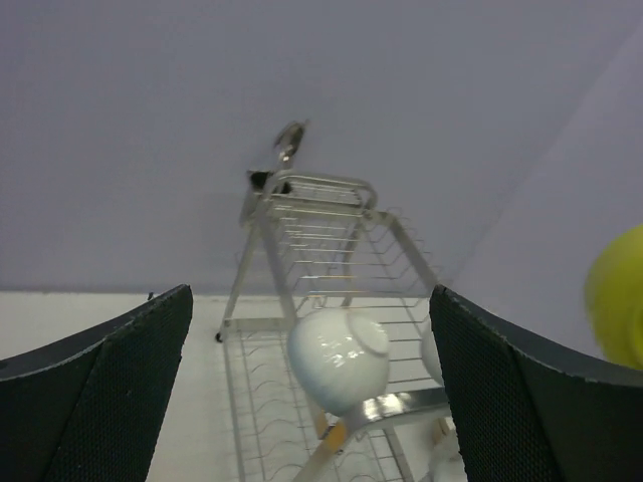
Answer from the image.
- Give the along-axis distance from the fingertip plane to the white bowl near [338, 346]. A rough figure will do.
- 96 millimeters
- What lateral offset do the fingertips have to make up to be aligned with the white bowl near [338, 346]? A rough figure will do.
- 19 millimeters right
